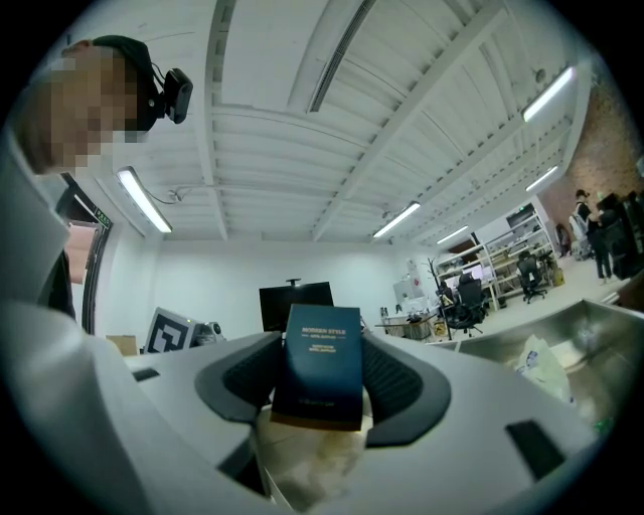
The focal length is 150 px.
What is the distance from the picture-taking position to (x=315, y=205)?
2.660 metres

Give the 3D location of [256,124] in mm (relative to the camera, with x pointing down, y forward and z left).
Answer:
(-1383, 1210, 668)

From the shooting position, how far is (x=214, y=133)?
115.2 centimetres

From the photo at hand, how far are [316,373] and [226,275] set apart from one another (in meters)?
3.126

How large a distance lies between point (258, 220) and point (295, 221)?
28.73 inches

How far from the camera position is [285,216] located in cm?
280.9

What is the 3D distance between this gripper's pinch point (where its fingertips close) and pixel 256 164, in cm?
215.1

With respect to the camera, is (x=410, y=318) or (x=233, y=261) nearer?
(x=410, y=318)

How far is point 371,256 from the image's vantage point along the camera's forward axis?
3906 millimetres

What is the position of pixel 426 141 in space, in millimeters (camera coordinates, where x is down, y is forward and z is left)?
(-1649, 1590, -1496)

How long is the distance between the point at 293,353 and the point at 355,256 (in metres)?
3.742

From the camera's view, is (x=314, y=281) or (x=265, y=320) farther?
(x=314, y=281)

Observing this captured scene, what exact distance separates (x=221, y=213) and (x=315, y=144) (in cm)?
176.5

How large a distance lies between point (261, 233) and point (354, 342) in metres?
3.361

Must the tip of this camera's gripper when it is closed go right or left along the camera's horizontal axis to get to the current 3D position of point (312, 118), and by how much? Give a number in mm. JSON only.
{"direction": "left", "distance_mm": 79}

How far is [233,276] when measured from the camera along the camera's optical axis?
8.785ft

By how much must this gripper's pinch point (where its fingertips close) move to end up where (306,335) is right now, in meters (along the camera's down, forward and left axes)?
(0.002, -0.006, 0.003)

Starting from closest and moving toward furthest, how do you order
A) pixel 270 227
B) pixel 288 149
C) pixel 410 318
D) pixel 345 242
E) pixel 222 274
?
1. pixel 288 149
2. pixel 410 318
3. pixel 222 274
4. pixel 270 227
5. pixel 345 242

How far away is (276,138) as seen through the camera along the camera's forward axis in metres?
1.417

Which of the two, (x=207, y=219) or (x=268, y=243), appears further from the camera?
(x=268, y=243)

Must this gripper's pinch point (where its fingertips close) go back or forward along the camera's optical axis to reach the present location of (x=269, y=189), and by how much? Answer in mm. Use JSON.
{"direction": "forward", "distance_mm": 1856}

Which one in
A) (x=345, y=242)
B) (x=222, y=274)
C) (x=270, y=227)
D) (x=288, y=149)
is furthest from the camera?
(x=345, y=242)

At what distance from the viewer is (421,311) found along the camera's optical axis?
2.370m

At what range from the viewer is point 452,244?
4.072 metres

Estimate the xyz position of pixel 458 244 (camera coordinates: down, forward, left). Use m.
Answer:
(-0.407, 3.941, -4.457)

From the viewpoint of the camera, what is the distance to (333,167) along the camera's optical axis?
194.3cm

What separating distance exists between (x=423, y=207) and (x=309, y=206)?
2669mm
